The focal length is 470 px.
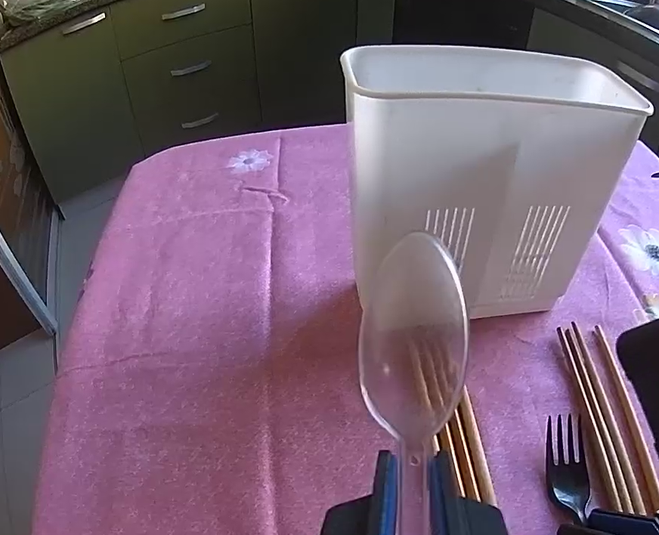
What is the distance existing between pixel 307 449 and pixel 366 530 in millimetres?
163

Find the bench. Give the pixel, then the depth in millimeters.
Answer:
[174,326], 302 millimeters

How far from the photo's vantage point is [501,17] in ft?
3.154

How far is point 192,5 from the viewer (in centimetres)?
135.7

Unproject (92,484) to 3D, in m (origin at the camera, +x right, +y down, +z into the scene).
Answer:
(-0.144, 0.116, 0.225)

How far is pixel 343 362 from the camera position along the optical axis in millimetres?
272

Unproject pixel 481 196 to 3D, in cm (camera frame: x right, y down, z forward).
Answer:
(7.0, -3.5, 21.1)

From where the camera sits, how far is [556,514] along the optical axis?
0.194m

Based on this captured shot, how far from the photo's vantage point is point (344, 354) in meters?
0.276

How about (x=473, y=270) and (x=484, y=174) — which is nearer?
(x=484, y=174)

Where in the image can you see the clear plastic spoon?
[414, 341]

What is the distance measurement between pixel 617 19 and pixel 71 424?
3.348ft

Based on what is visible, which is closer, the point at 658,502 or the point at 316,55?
the point at 658,502

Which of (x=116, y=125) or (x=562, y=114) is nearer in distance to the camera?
(x=562, y=114)

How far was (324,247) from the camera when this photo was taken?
0.344 meters

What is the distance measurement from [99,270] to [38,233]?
4.392 ft

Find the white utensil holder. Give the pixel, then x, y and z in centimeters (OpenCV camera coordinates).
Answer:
(492, 159), at (7.0, -5.0, 19.5)

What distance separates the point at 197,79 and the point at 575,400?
5.458 ft

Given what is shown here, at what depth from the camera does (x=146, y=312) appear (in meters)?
0.313

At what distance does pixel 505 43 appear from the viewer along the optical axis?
3.230 ft
